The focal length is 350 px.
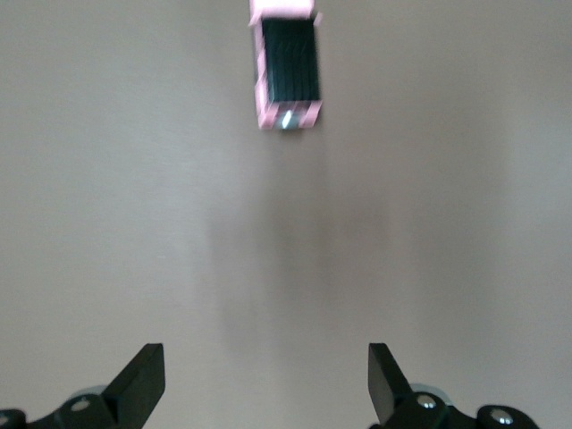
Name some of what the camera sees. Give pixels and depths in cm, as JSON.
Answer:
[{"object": "jeep", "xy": [289, 77], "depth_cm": 27.6}]

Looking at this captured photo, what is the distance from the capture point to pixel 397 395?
0.368 ft

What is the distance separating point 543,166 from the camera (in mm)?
348

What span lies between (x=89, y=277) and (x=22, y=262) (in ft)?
0.181

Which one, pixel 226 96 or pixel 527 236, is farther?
pixel 527 236

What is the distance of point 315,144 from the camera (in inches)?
12.48

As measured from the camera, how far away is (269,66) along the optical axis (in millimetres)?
272

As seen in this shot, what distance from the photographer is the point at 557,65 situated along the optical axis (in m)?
0.341

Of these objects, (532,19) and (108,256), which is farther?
(532,19)

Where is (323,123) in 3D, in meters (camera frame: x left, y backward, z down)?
(-0.031, -0.317, -0.086)

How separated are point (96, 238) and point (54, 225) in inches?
1.40

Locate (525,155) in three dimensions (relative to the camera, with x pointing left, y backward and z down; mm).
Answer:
(-238, -345, -64)

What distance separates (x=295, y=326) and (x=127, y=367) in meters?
0.217

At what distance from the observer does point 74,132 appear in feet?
0.951

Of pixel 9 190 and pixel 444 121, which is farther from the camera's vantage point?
pixel 444 121

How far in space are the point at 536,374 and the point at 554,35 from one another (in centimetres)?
34.7

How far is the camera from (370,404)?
1.126 ft

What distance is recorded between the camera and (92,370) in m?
0.307
